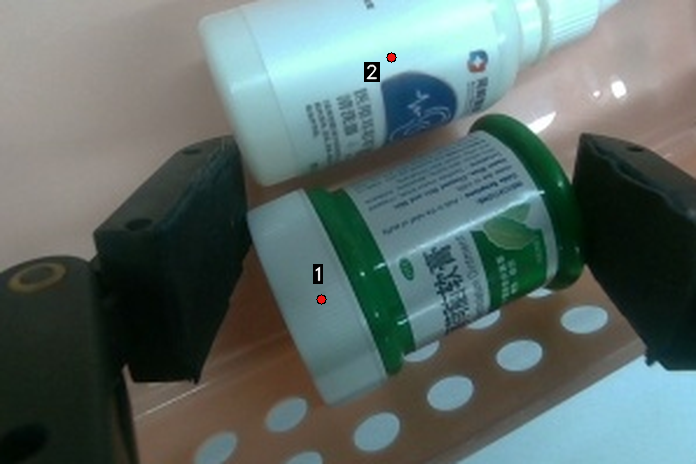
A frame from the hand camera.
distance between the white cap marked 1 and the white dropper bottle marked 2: 0.041 metres.
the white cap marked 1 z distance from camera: 0.081 metres.
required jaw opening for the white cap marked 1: 0.012 metres.
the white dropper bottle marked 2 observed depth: 0.082 metres.
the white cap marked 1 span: 0.037 metres.
